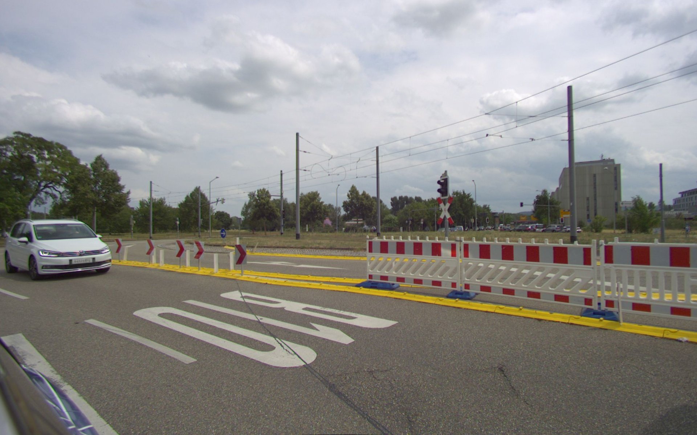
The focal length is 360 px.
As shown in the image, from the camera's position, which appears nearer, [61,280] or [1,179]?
[61,280]

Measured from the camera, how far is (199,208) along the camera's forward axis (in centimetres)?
6191

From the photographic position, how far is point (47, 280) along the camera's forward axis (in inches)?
362

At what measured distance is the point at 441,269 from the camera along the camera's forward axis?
9.58 m

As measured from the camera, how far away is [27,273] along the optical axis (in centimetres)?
985

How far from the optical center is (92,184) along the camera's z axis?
47744mm

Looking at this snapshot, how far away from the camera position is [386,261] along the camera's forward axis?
11.6 metres

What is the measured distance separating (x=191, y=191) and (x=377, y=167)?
5021 centimetres

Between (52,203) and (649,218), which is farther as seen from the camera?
(649,218)

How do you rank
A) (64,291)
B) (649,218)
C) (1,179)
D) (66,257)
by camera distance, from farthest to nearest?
(649,218) → (1,179) → (66,257) → (64,291)

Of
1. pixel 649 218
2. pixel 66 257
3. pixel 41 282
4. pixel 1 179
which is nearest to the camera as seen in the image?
pixel 41 282

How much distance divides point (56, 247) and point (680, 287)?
14380 millimetres

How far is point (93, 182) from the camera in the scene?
47.8 meters

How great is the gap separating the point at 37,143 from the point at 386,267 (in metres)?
55.3

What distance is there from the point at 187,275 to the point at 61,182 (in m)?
50.2

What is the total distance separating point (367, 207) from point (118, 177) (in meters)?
45.7

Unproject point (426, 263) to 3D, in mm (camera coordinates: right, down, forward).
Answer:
(2550, 1409, 11040)

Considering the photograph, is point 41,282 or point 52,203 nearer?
point 41,282

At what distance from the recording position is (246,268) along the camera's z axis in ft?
32.2

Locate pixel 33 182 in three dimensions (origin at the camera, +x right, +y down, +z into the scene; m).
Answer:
(-38.84, -4.16, 45.45)

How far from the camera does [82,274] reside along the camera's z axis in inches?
398

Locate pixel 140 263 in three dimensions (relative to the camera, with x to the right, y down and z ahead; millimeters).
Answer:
(-6890, 1555, 12320)

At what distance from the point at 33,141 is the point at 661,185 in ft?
206
